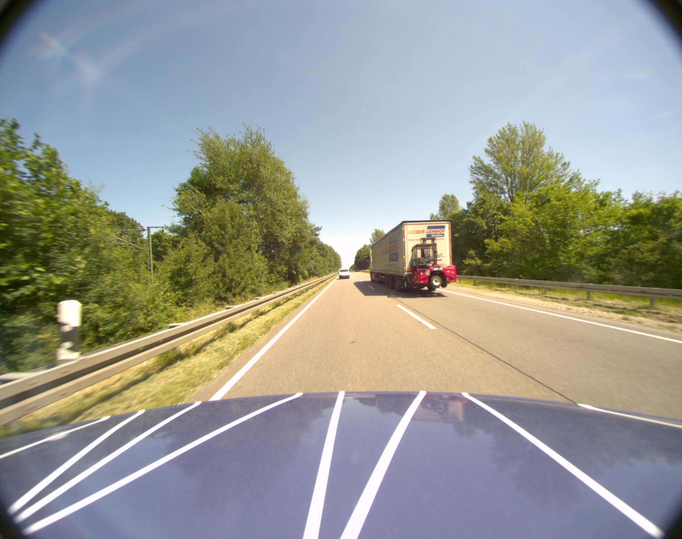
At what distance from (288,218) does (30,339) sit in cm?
1595

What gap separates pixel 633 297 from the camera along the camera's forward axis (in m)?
8.15

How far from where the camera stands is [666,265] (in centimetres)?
1060

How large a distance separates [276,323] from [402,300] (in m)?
6.56

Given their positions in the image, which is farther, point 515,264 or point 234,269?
point 515,264

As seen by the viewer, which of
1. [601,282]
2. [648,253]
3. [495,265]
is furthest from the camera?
[495,265]

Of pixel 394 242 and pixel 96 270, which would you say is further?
pixel 394 242

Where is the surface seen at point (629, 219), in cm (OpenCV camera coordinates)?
(1581, -291, 1318)

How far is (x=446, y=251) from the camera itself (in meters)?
11.0

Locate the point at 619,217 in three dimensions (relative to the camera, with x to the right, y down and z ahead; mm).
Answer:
(16502, -3271, 14258)

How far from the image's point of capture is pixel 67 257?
525cm

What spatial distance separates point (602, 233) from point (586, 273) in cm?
578

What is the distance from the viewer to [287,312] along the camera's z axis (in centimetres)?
946

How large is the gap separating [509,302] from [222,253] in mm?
14980

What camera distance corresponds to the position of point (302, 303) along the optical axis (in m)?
12.0

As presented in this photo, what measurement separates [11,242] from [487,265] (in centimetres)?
2776

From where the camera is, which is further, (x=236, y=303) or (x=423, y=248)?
(x=236, y=303)

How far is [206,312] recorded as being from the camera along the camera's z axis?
938 cm

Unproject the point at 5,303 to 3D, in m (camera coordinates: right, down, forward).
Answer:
(-5.13, 0.47, 3.64)

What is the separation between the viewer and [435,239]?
35.6ft

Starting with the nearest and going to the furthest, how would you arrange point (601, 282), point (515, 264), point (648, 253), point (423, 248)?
point (423, 248), point (648, 253), point (601, 282), point (515, 264)

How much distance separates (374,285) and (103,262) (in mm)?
19461

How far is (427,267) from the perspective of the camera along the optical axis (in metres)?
11.1
